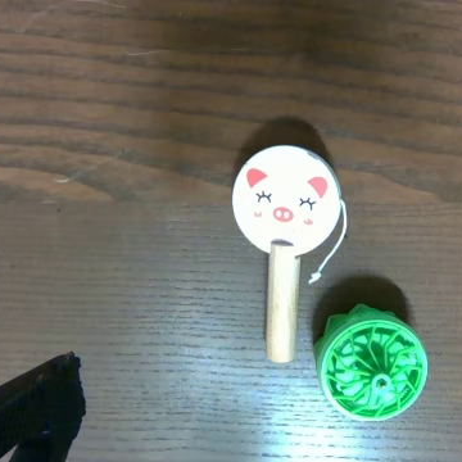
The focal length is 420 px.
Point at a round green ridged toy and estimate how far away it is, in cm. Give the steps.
Pixel: (370, 353)
Opposite edges: (321, 339), (420, 391)
Span in the image = sqrt((420 - 321)**2 + (391 - 339)**2) = 112 px
Real span ~ 5.1 cm
Depth = focal length * real span / span in the image = 420 * 5.1 / 112 = 19.1 cm
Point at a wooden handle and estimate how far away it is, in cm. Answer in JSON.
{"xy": [285, 262], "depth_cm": 19.1}
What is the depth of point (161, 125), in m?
0.200
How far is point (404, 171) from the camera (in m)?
0.206
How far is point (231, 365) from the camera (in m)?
0.217
